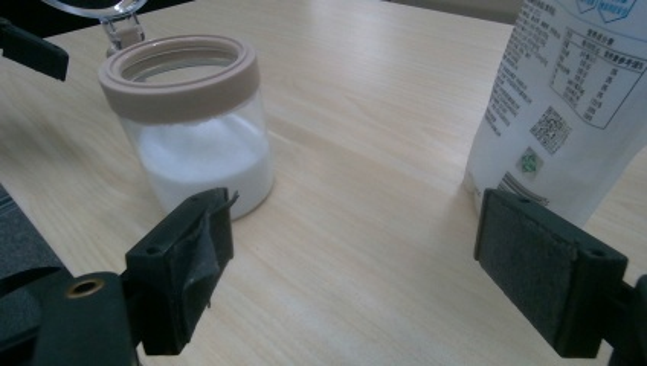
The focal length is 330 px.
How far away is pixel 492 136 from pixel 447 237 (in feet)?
0.21

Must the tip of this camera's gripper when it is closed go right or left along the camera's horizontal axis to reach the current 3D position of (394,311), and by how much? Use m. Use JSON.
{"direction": "right", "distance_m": 0.027}

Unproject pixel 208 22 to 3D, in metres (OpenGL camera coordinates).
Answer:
(-0.176, 0.248, -0.508)

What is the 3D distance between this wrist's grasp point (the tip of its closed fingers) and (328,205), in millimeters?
109

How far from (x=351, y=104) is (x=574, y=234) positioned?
26.4 centimetres

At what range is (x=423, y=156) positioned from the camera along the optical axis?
0.842ft

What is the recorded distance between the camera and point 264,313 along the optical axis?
167 mm

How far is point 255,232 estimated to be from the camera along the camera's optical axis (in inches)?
8.07

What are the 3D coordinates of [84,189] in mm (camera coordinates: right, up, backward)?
(-172, -5, -238)

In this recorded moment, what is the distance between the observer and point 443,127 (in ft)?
0.94

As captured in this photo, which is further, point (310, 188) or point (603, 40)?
point (310, 188)

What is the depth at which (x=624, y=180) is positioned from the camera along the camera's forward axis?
23.3 centimetres

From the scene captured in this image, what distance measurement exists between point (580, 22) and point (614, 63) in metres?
0.03

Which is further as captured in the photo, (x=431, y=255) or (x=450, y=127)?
(x=450, y=127)

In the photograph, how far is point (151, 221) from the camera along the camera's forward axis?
21.4 cm

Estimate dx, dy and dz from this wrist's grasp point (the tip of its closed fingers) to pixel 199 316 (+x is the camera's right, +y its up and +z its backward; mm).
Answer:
(-37, -23, 38)

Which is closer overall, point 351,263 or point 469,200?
point 351,263

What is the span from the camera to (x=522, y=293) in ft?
0.26

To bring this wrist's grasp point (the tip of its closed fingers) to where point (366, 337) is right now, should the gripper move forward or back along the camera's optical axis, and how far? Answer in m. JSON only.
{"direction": "forward", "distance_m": 0.044}

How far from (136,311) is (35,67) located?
280mm

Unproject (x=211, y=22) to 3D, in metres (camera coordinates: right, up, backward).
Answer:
(-0.172, 0.248, -0.507)

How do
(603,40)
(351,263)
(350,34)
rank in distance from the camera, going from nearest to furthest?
(603,40)
(351,263)
(350,34)

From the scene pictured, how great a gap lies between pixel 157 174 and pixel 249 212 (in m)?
0.06

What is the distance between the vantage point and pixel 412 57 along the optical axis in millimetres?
396

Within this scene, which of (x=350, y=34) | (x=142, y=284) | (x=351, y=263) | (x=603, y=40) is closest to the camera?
(x=142, y=284)

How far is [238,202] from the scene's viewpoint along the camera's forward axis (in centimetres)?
20.3

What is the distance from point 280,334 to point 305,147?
0.15 m
